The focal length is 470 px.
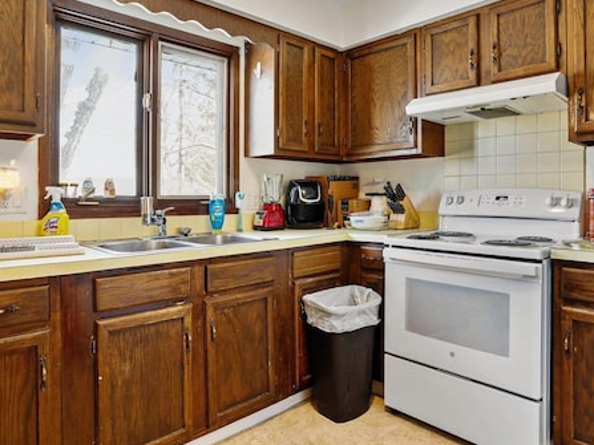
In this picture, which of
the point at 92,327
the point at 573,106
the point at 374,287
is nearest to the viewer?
the point at 92,327

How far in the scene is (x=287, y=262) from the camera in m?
2.36

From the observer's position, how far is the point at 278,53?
2.70 meters

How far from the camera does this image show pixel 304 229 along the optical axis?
2.94 metres

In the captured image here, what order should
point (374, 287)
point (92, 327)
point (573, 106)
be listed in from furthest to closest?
point (374, 287) > point (573, 106) > point (92, 327)

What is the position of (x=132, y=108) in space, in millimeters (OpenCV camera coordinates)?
(-890, -618, 2464)

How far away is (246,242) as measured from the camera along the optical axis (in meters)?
2.21

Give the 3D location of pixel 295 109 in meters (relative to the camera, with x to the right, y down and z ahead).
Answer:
(-0.01, -0.69, 2.81)

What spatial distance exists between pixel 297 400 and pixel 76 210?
4.88 ft

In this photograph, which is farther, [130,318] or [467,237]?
[467,237]

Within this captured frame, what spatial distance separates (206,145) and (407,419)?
1865mm

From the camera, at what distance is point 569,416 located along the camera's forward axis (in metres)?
1.92

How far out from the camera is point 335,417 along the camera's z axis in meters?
2.35

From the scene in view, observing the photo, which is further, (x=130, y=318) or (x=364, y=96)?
(x=364, y=96)

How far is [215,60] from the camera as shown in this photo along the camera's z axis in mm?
2814

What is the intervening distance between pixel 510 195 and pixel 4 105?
2417mm

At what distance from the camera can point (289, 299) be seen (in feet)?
7.82

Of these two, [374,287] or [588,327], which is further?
[374,287]

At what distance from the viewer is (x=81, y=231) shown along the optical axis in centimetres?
220

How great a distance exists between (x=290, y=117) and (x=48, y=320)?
1.74 metres

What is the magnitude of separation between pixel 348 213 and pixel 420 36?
115cm

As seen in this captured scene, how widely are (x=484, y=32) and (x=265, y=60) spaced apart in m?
1.22

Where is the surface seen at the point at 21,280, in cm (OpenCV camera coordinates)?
(-90, 19, 151)
